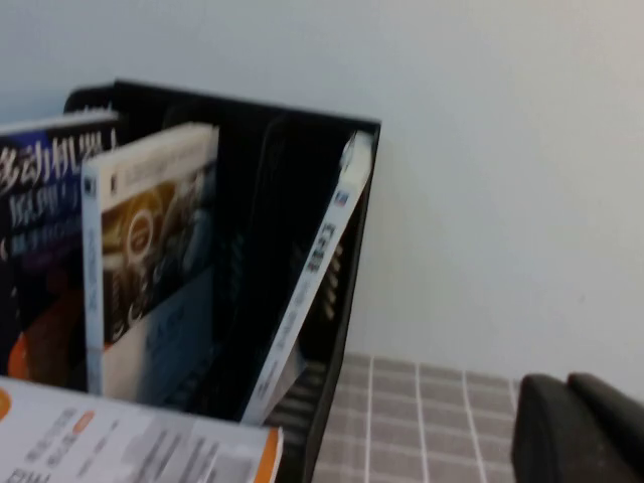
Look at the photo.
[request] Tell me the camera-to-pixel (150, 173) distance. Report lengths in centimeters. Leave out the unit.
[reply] 42
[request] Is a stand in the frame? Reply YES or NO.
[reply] YES
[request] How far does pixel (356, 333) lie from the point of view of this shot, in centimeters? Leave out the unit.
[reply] 64
